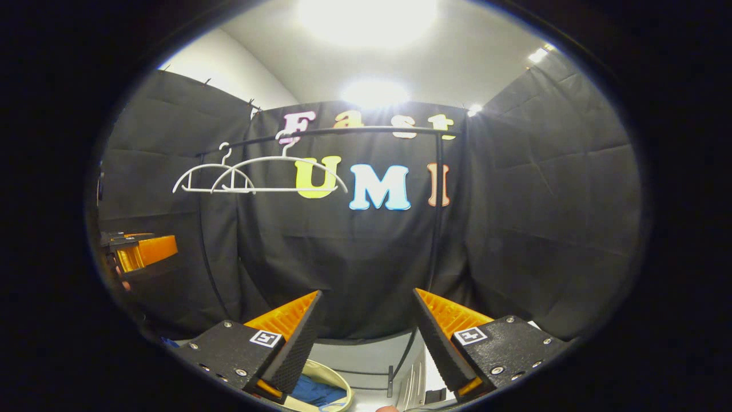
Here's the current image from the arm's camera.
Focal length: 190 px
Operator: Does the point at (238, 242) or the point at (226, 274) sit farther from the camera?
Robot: the point at (238, 242)
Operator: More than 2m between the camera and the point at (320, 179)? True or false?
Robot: false
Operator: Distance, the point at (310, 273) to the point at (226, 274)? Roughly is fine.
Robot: 0.61m
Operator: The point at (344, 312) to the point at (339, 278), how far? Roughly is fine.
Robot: 0.29m
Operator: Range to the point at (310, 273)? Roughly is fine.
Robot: 0.99m
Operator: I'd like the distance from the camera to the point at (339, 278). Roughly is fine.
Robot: 1.00m
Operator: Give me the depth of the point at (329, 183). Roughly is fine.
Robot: 1.08m
